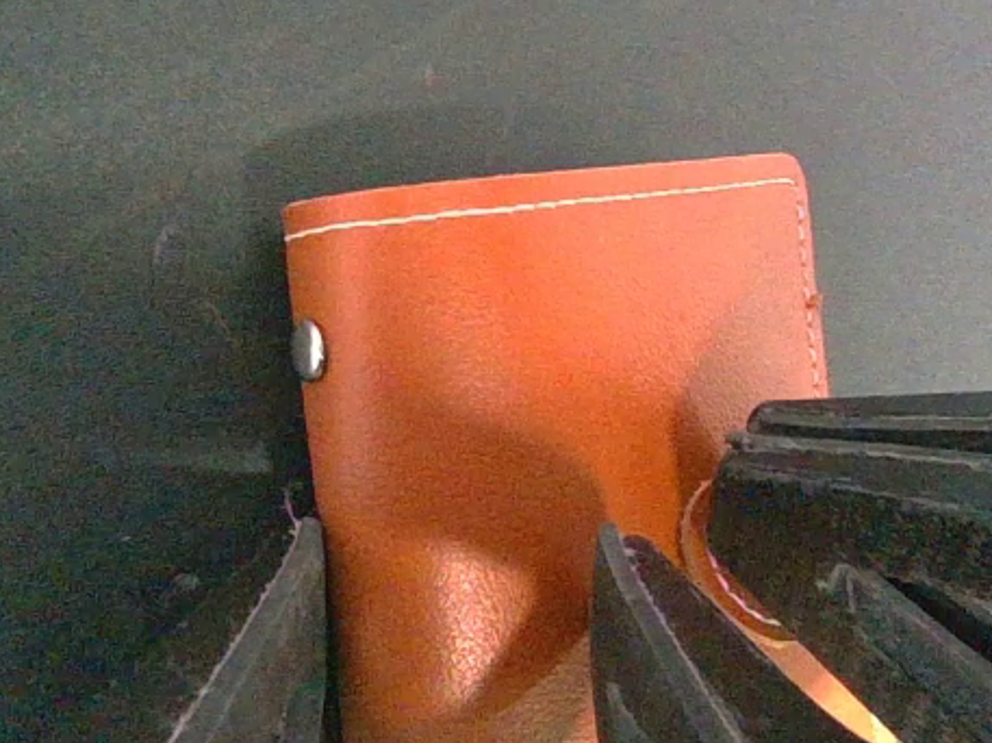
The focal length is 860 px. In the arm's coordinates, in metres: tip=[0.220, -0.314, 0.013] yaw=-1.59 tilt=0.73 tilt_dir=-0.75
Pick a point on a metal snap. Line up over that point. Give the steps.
Metal snap: at (309, 348)
Where the gripper would land: (458, 578)
Gap right in the picture ≈ -0.017 m
Gap up in the picture ≈ 0.026 m
Picture right, in the arm's axes = (cos(yaw), sin(yaw)) = (cos(-1.59), sin(-1.59)) = (-0.019, -1.000)
Picture up, in the arm's axes = (-sin(yaw), cos(yaw)) = (1.000, -0.019)
Move = gap right * picture right + gap up * picture up = -0.017 * (-0.019, -1.000) + 0.026 * (1.000, -0.019) = (0.026, 0.017) m
New position = tip + move = (0.220, -0.314) + (0.026, 0.017) = (0.246, -0.297) m
Distance to move = sqrt(0.026^2 + 0.017^2) = 0.031 m
Lined up already (within 0.02 m)? 0.031 >= 0.02, so no
